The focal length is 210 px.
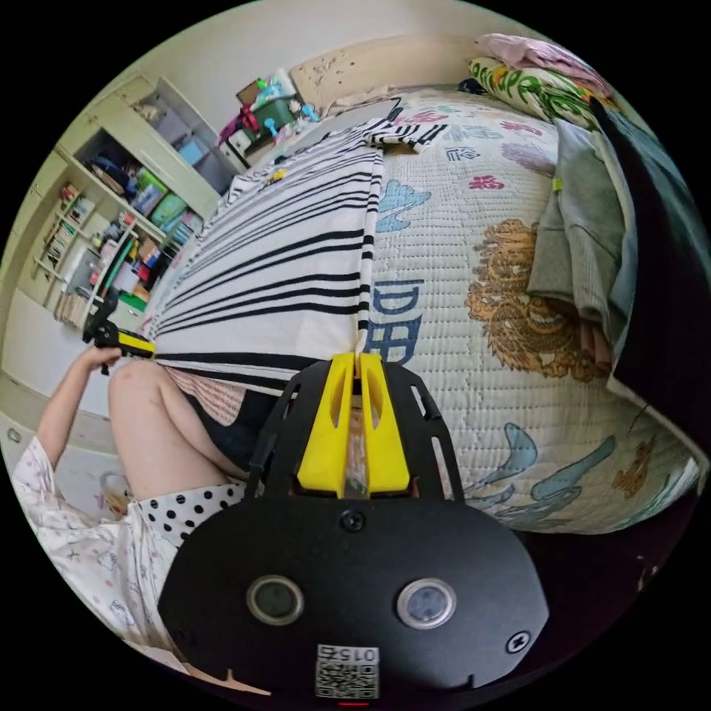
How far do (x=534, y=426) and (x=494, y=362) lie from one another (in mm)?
76

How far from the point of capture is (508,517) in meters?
0.146

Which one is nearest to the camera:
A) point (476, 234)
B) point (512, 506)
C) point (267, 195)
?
point (512, 506)

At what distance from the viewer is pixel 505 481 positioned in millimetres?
148

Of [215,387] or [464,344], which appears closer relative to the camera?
[464,344]

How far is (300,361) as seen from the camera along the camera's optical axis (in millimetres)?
239

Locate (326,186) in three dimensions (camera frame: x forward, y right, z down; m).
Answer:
(0.354, -0.056, -0.375)

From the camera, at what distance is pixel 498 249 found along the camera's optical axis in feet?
0.676

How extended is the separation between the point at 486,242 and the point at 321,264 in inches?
9.10

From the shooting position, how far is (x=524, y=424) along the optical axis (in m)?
0.151

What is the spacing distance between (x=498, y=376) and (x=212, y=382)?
40.7 cm

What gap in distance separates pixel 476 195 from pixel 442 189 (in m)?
0.061

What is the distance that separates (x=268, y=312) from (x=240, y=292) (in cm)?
11.0

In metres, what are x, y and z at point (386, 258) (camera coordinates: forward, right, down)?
(0.261, 0.047, -0.138)

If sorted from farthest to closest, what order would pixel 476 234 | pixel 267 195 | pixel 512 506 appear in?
1. pixel 267 195
2. pixel 476 234
3. pixel 512 506

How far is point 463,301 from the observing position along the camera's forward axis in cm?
21.2

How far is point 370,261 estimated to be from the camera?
0.258 m

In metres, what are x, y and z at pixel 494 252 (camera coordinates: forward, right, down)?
(0.208, 0.182, -0.138)

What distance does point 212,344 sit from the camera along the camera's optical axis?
32.6 cm

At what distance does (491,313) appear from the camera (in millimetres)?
196

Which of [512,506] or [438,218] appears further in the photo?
[438,218]

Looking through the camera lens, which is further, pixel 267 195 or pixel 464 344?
pixel 267 195

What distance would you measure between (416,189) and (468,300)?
249 mm
